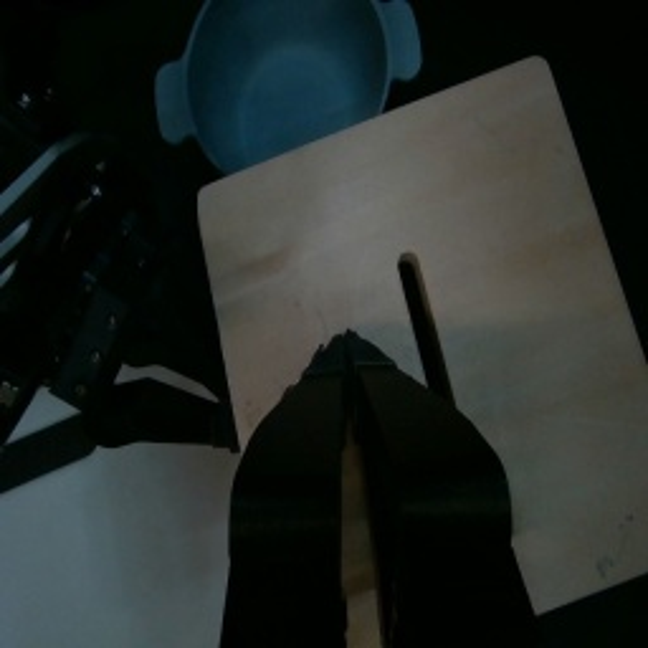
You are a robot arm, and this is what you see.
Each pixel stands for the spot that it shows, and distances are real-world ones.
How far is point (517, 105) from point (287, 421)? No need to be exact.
0.12 m

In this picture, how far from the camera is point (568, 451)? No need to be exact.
0.13 m

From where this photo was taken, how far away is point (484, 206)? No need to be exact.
0.14 m

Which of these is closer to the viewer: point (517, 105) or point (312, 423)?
point (312, 423)

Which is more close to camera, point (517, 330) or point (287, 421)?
point (287, 421)

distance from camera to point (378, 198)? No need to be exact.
0.14 m

